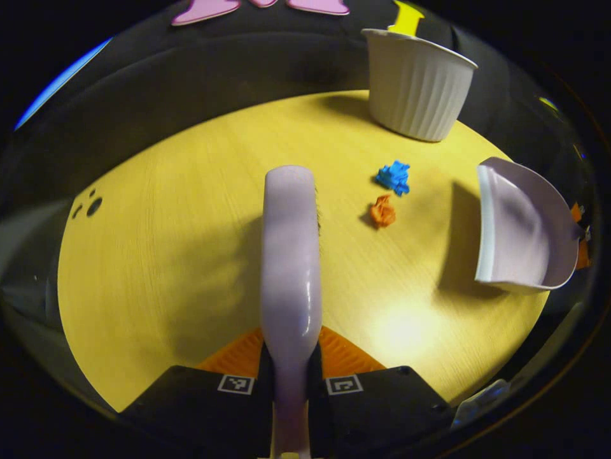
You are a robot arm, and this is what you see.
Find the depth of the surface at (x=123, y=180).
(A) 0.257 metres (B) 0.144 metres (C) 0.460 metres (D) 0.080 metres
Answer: (A)
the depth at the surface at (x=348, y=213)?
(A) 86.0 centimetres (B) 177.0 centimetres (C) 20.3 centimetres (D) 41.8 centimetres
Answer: (C)
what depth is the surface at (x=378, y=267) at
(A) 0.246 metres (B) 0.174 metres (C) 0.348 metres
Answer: (B)
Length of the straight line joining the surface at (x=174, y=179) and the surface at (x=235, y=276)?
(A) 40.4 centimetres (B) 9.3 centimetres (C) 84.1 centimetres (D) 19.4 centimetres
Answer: (D)
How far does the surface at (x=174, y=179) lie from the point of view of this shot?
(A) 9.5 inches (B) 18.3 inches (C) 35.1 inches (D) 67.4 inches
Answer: (A)
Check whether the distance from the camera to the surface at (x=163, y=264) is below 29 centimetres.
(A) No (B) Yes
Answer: (B)
